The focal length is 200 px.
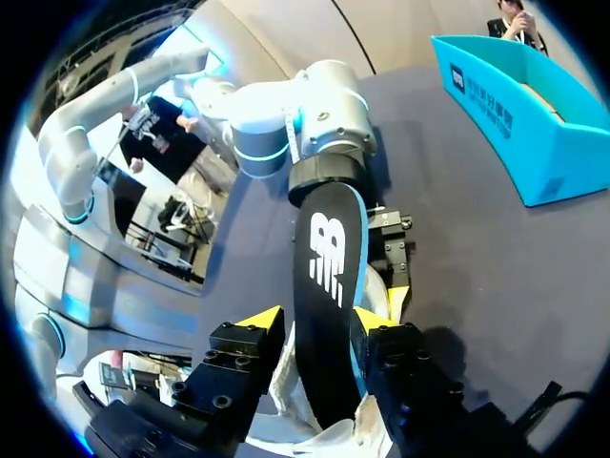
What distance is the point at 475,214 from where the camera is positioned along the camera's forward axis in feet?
0.655

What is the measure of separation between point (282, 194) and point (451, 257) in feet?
1.088

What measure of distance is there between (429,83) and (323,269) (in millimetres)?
550

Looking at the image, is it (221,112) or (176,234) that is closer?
(221,112)

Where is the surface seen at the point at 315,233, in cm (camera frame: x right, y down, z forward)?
(-0.2, -0.1, 14.1)

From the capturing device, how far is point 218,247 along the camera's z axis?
453 mm

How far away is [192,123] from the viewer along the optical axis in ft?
3.381

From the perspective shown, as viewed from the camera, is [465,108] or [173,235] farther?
[173,235]

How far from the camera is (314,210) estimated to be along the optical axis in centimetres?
14.5

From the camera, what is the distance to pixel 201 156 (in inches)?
46.74

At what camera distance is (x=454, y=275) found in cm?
18.8

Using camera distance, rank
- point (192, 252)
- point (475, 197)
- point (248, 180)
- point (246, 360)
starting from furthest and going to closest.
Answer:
point (192, 252), point (248, 180), point (475, 197), point (246, 360)

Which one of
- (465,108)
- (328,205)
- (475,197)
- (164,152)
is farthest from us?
(164,152)

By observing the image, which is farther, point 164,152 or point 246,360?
point 164,152

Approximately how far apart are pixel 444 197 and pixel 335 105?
0.186 m

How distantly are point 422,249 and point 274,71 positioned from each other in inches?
74.45

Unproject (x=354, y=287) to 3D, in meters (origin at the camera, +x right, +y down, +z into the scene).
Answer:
(0.021, 0.032, 0.116)

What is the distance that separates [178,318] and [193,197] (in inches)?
39.19

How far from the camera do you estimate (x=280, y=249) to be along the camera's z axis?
1.117 feet

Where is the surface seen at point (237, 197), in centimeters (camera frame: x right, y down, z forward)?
(-22.0, -10.0, 51.2)

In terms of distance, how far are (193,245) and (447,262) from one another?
2.616 meters

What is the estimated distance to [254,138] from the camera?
255mm

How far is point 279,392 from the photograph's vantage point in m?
0.120
